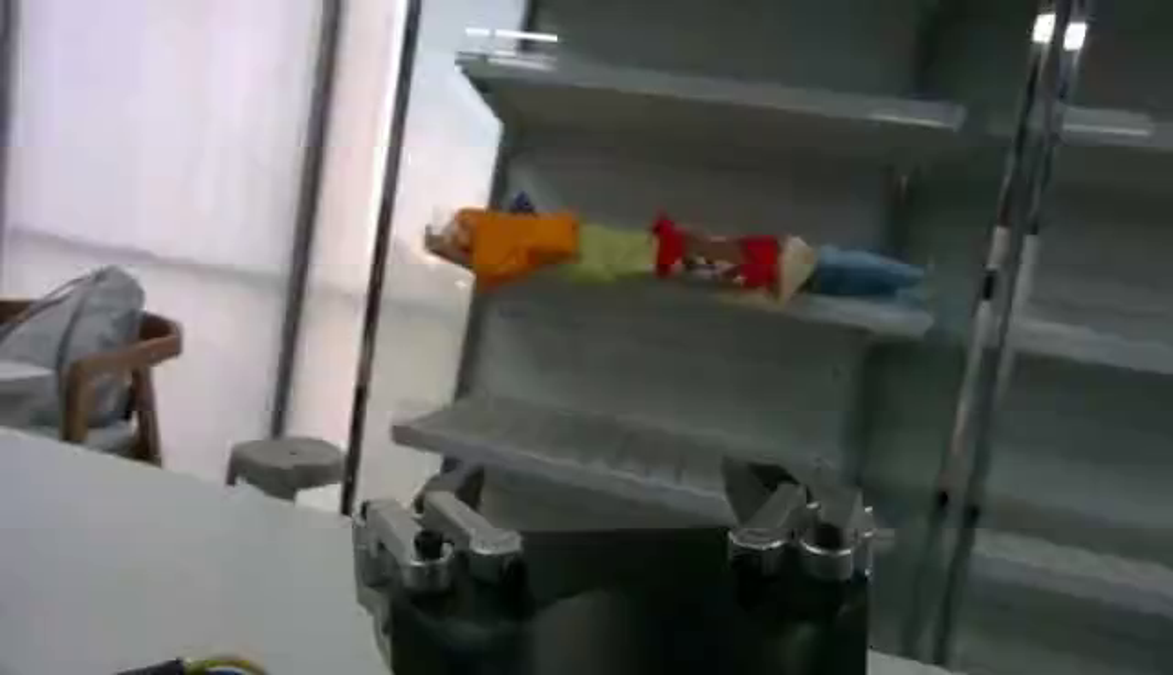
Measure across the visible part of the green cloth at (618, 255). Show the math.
True size ≈ 13.5 cm
Endpoints: (578, 251), (654, 259)
Size in pixels = √((654 − 578)² + (259 − 251)²) = 76 px
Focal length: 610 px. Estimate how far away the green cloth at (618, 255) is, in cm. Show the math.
Depth = focal length × true size / size in pixels = 610 × 13.5 / 76 = 108.4 cm
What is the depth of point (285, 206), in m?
1.863
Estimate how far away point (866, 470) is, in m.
1.270
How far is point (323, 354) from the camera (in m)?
1.850
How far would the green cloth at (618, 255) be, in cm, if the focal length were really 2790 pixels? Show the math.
Depth = focal length × true size / size in pixels = 2790 × 13.5 / 76 = 495.6 cm
